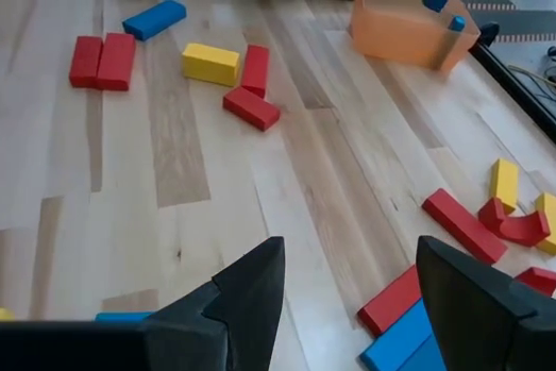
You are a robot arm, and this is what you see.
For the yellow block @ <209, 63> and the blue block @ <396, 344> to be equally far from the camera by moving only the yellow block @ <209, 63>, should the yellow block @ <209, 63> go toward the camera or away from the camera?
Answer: toward the camera
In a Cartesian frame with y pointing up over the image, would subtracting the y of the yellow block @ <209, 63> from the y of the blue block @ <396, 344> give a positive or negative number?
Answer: negative
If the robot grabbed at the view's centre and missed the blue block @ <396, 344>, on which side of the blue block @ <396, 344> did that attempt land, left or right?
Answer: left
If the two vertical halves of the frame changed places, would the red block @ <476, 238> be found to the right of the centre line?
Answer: no
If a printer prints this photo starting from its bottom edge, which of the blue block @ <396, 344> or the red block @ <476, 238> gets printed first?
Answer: the blue block
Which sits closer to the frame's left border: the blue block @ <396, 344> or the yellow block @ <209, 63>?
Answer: the yellow block
